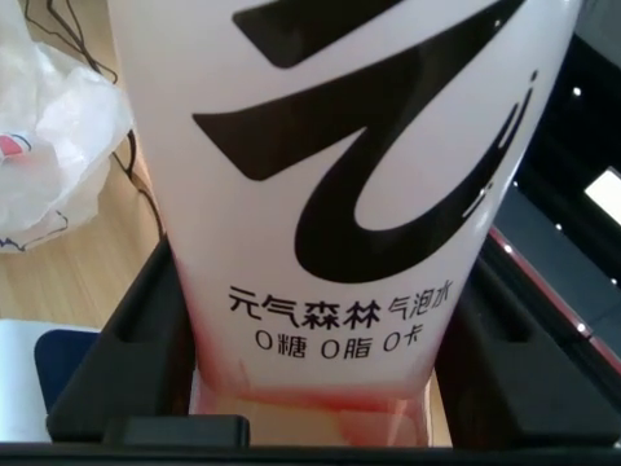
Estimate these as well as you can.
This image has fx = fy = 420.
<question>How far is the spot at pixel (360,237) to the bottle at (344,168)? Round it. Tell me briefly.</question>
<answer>About 0.01 m.</answer>
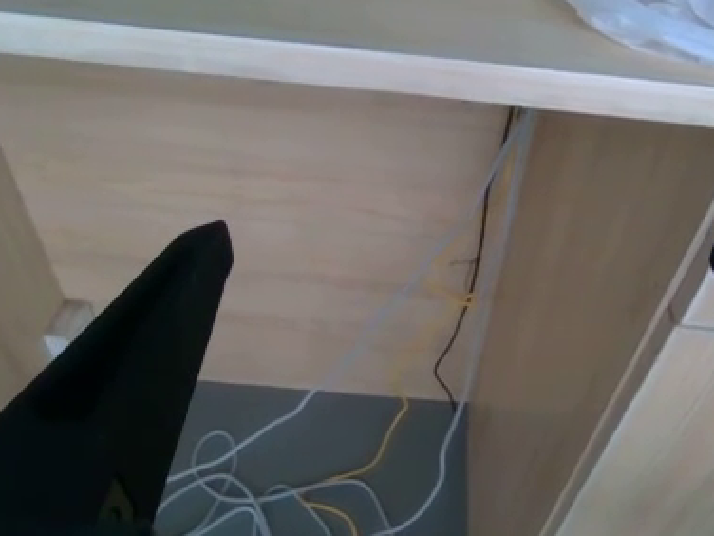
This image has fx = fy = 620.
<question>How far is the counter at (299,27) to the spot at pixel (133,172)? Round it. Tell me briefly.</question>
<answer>About 0.71 m.</answer>
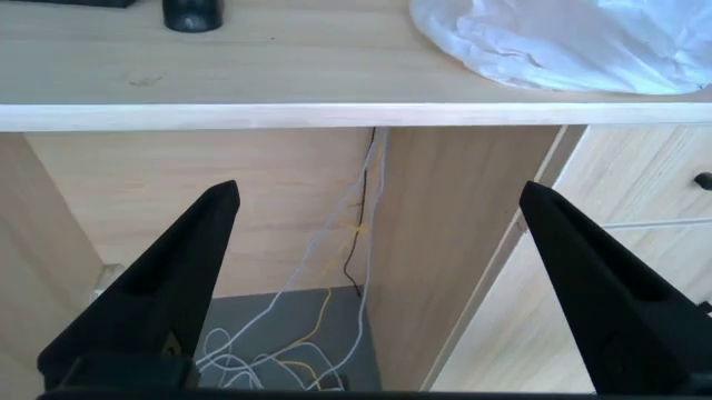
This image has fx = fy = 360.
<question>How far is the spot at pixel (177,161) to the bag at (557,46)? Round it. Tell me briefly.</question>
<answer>About 0.75 m.</answer>
